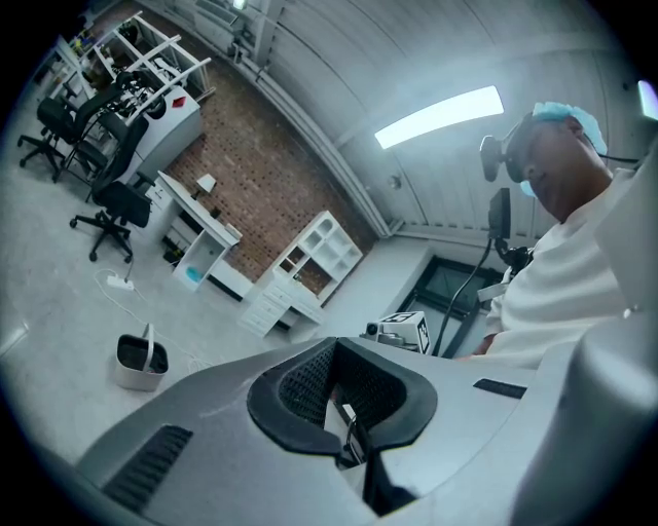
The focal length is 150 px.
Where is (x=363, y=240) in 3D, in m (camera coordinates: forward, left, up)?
(2.936, -0.602, 0.423)

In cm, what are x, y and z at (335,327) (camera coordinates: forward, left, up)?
(230.0, -5.5, -99.8)

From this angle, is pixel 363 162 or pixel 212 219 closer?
pixel 212 219

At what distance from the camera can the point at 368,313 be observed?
2.09 meters

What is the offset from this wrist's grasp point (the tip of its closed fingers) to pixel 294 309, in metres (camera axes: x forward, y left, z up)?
(2.419, 0.642, -0.742)

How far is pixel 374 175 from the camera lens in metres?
2.21

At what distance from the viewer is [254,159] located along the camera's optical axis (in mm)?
1805

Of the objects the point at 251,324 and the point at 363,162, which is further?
the point at 363,162

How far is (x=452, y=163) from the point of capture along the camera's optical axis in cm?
124.3

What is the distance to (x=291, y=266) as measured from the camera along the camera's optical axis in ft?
7.63

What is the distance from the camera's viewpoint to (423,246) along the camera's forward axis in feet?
7.24

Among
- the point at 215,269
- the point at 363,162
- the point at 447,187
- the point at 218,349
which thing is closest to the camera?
the point at 218,349

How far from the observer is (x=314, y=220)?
7.424 feet

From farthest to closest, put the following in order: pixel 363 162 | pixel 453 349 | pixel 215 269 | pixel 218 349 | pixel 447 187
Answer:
1. pixel 363 162
2. pixel 215 269
3. pixel 447 187
4. pixel 453 349
5. pixel 218 349

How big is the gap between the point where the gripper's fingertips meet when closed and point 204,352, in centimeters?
142.0

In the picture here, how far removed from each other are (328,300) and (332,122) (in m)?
2.94

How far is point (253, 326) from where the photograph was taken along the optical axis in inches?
66.03

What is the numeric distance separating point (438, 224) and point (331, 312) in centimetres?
224.6

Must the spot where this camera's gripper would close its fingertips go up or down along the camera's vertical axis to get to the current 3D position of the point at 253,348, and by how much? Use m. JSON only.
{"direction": "down", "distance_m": 0.874}

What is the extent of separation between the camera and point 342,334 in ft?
6.94

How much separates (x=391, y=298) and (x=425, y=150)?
1.88 metres

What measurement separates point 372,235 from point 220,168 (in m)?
2.77

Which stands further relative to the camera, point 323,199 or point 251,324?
point 323,199

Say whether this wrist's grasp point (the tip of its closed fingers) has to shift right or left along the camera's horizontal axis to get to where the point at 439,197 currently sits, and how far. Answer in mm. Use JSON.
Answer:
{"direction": "right", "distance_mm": 1404}

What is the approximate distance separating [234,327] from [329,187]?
7.845 feet

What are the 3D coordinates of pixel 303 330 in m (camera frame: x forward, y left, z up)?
(2.268, 0.436, -1.044)

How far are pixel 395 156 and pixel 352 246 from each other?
1.45 m
